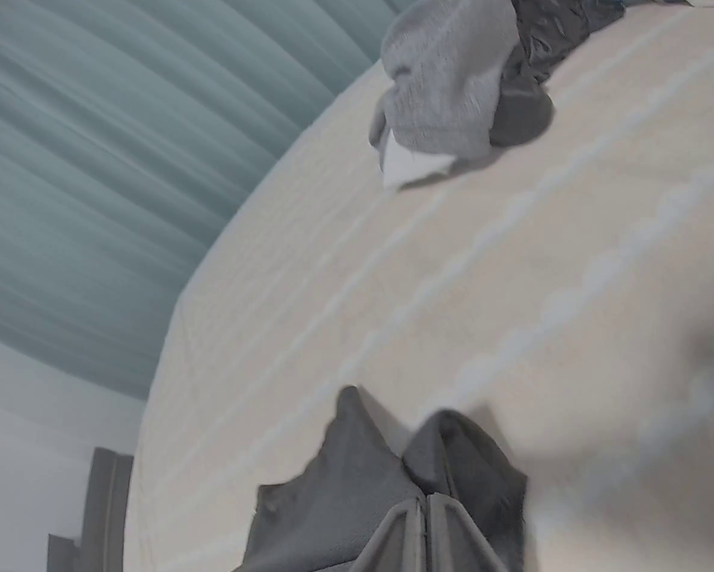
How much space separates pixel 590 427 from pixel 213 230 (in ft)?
5.578

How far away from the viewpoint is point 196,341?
0.709 metres

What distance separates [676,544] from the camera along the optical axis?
0.048 metres

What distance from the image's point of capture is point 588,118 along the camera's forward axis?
7.24 inches

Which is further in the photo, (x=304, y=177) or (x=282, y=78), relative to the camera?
(x=282, y=78)

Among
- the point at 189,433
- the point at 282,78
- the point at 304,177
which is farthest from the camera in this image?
the point at 282,78

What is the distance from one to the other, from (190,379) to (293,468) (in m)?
0.474

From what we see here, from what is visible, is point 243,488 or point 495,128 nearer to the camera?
point 495,128

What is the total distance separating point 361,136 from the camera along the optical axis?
529 millimetres

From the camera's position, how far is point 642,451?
0.252 feet

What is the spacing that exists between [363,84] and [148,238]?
1299mm

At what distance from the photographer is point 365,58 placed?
4.005 ft

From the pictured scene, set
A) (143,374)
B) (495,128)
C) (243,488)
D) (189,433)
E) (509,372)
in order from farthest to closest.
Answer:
(143,374)
(189,433)
(243,488)
(495,128)
(509,372)

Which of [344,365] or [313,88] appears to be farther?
[313,88]

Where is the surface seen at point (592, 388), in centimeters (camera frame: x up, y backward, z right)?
(-4.1, -10.5, 10.1)

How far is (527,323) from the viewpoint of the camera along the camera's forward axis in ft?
0.475

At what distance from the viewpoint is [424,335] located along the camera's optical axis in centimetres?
19.2

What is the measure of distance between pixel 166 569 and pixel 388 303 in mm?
560

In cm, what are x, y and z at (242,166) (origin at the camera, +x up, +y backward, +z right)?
(54.6, -140.1, -52.7)

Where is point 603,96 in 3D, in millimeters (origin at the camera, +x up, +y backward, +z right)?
(161, -184, 183)

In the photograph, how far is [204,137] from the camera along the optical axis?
1302 mm

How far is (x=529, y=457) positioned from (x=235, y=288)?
614mm

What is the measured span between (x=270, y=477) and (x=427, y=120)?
1.029ft
